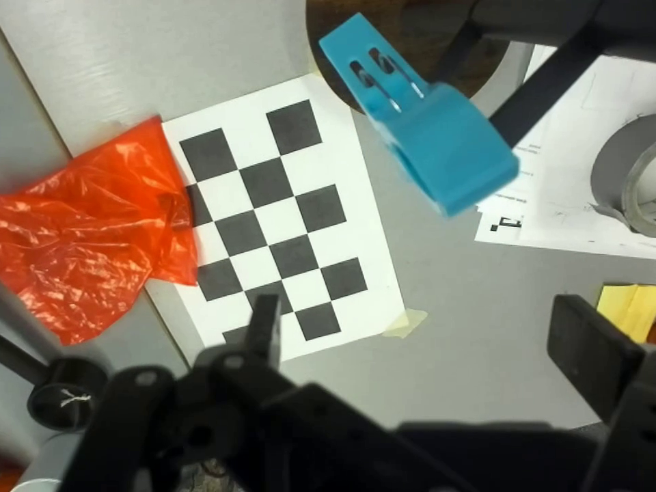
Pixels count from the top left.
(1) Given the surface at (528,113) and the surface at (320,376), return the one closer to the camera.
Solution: the surface at (528,113)
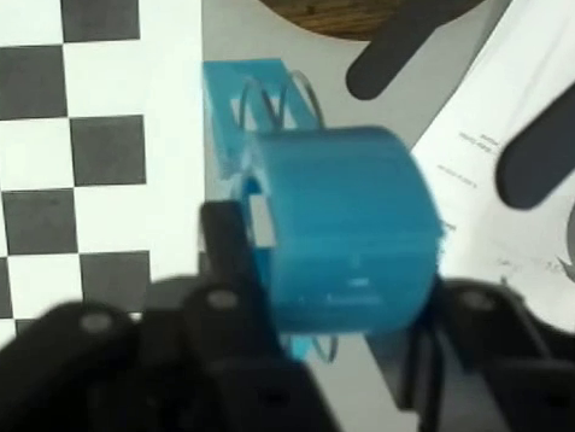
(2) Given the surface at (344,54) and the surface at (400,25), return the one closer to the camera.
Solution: the surface at (400,25)
